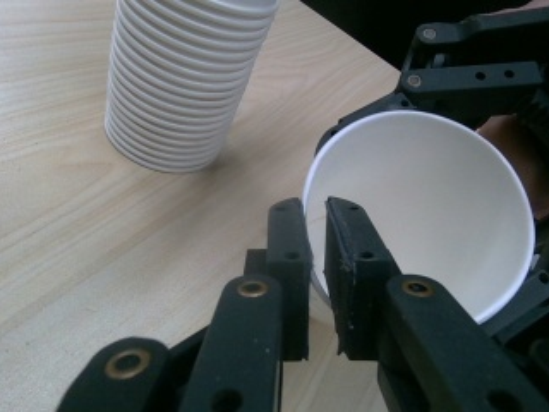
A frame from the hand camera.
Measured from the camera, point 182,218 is 20 centimetres away.
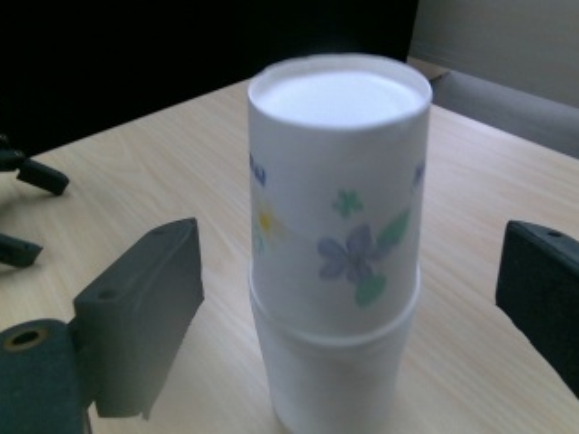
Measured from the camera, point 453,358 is 24 centimetres away.
